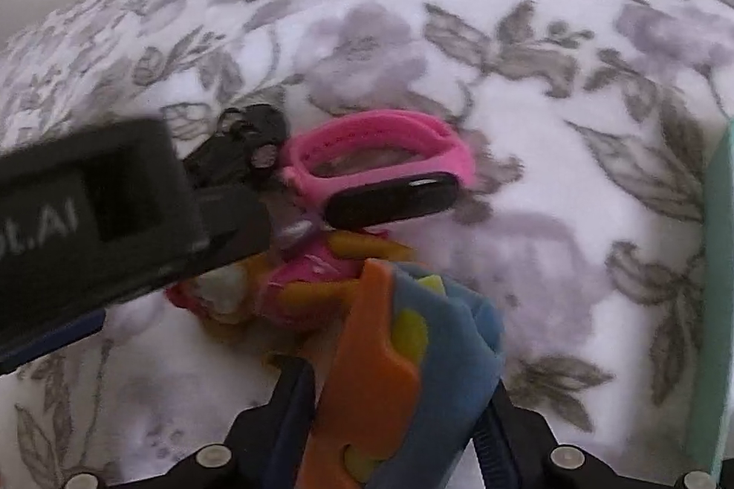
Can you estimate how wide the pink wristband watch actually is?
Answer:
0.061 m
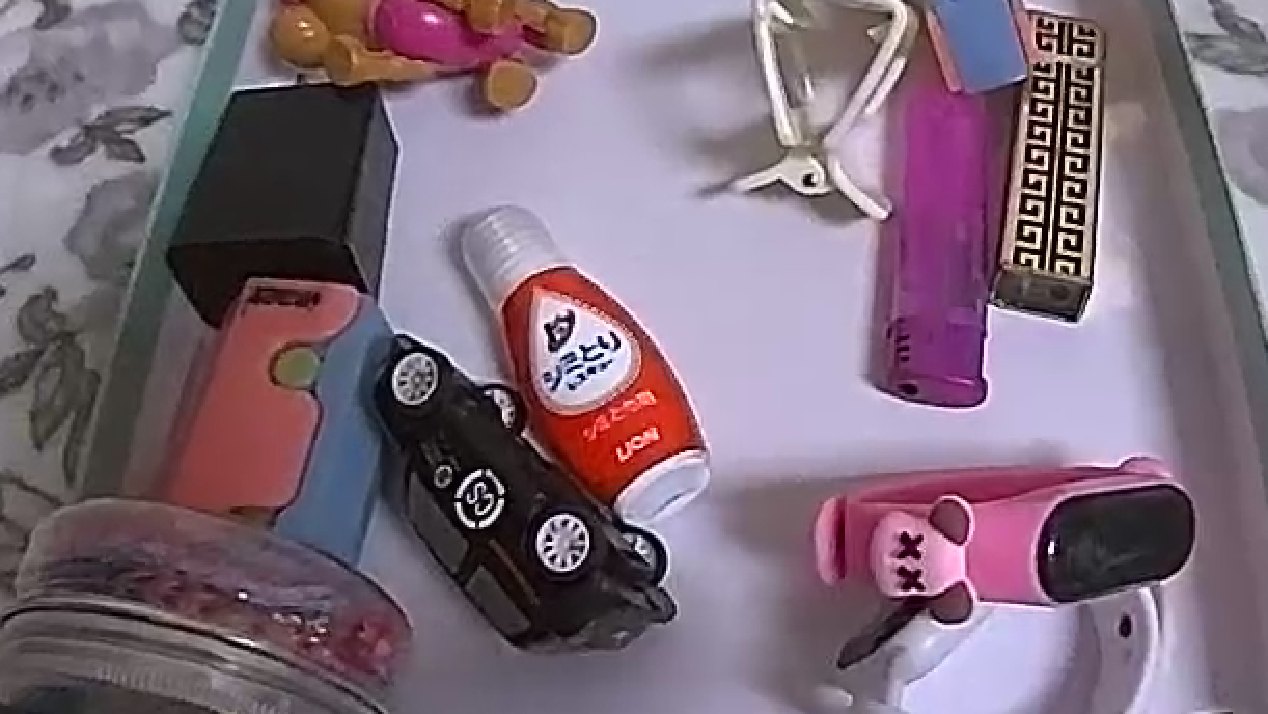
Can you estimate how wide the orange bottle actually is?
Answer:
0.026 m
